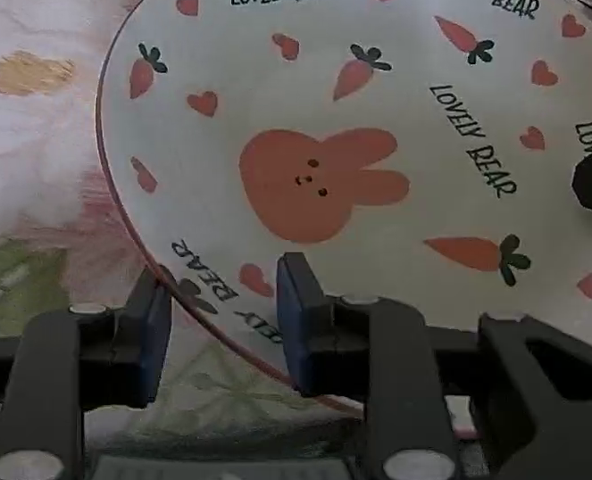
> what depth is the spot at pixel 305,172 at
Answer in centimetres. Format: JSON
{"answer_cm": 21.2}
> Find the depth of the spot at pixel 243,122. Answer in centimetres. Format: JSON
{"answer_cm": 21.2}
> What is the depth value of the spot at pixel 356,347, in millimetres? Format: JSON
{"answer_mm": 105}
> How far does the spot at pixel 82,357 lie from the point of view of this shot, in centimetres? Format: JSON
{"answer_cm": 9.5}
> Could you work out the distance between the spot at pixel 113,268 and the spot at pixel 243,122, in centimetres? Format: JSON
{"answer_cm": 13.3}
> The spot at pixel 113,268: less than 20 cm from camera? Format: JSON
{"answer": false}
